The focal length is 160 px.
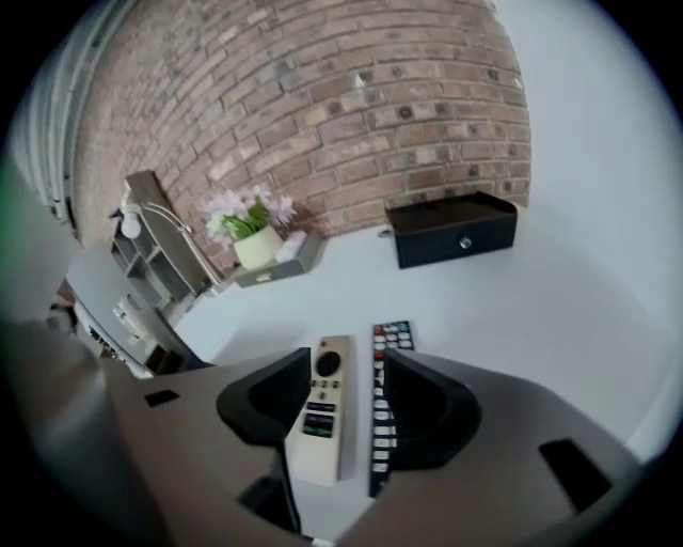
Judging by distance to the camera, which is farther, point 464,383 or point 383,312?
point 383,312

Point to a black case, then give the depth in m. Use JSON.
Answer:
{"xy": [454, 231], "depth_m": 0.236}

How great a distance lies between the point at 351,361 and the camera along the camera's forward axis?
0.634 feet

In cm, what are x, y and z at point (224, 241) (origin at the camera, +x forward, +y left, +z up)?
(38.8, 33.7, 8.5)

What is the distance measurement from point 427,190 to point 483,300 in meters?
0.359

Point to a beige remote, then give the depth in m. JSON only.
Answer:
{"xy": [323, 411], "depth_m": 0.131}

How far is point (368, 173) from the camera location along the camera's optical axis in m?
0.403

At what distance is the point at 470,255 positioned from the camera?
0.260 metres

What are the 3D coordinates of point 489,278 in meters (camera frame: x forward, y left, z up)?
(0.215, -0.240, -0.010)

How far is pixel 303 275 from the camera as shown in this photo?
0.390 metres

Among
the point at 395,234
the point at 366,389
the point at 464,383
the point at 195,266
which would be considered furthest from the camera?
the point at 195,266

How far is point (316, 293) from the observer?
321mm

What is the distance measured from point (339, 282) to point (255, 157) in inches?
17.57

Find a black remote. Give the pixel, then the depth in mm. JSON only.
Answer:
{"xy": [390, 340], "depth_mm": 184}

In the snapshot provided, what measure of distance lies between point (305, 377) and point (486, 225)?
333 mm

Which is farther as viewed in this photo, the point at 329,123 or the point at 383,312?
the point at 329,123

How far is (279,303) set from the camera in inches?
12.98

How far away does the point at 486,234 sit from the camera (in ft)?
0.751

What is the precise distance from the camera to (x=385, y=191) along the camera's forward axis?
1.407ft

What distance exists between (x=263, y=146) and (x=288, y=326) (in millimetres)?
486
